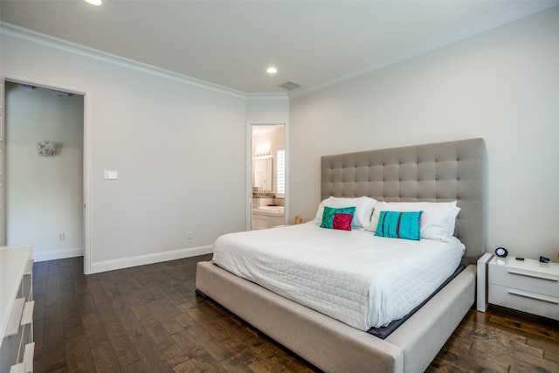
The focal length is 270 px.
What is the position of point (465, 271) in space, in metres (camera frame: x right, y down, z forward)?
(1.72, 0.78, 2.46)

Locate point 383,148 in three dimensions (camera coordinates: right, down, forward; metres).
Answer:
(1.36, -0.49, 3.47)

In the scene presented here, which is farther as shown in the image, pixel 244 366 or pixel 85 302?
pixel 85 302

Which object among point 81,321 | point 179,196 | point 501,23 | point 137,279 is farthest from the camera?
point 179,196

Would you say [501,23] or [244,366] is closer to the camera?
[244,366]

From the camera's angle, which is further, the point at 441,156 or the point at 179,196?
the point at 179,196

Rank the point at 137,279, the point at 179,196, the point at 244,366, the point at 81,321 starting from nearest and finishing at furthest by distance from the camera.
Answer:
1. the point at 244,366
2. the point at 81,321
3. the point at 137,279
4. the point at 179,196

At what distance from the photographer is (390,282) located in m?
1.54

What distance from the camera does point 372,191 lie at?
3.50 metres

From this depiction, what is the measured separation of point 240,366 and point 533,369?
5.86 ft

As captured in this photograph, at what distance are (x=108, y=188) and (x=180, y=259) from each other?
1418 millimetres

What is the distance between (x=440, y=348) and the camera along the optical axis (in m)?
1.72

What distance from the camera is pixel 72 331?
2049 mm

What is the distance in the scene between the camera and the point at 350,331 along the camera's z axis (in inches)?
57.7

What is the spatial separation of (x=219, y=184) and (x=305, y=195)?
1473 mm

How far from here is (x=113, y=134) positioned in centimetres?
351

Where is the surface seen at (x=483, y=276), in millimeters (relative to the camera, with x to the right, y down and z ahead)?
(1802, 795, 2361)

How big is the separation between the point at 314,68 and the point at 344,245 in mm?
2620

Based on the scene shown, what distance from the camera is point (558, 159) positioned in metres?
2.32

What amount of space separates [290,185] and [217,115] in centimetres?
175

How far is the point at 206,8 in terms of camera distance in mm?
2490

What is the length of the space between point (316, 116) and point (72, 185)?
13.3 ft

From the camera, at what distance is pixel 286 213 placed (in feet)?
15.8
